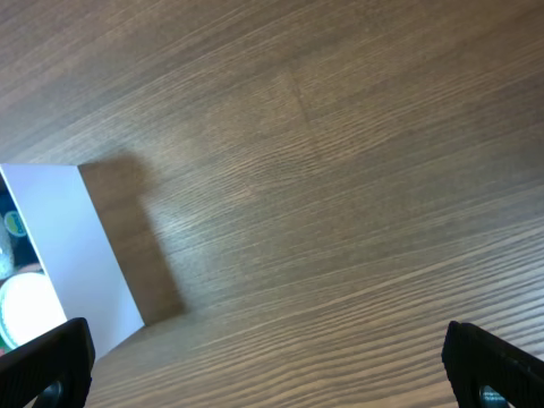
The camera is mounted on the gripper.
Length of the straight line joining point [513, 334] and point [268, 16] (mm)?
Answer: roughly 368 millimetres
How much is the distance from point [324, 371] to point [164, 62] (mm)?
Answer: Just about 346 millimetres.
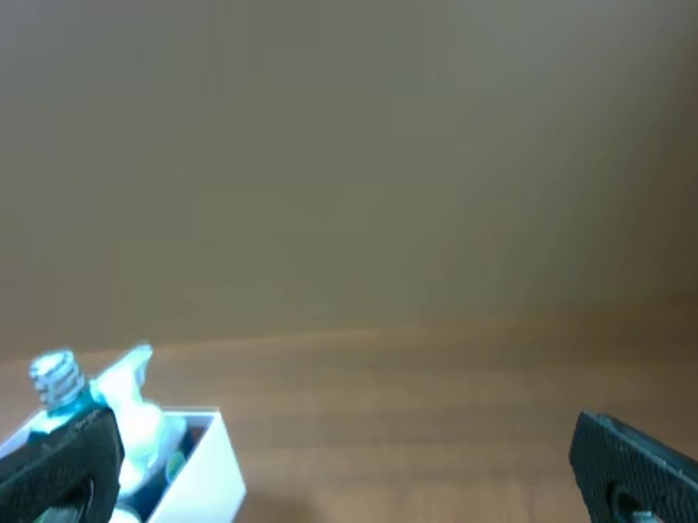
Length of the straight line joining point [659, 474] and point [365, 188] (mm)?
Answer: roughly 548 millimetres
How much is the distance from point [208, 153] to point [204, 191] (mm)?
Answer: Just about 51 millimetres.
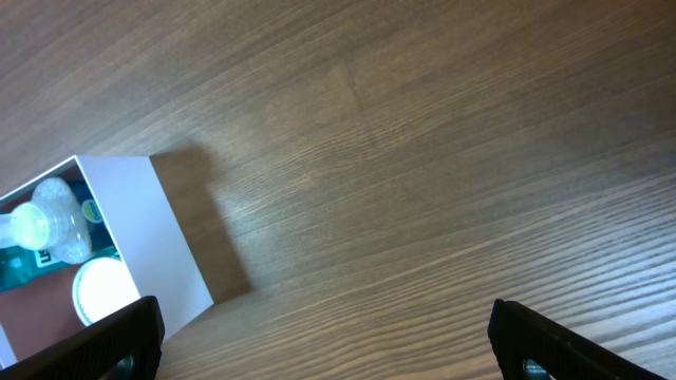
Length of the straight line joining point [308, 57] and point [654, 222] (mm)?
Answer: roughly 356 millimetres
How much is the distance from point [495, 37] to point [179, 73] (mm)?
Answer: Just about 331 millimetres.
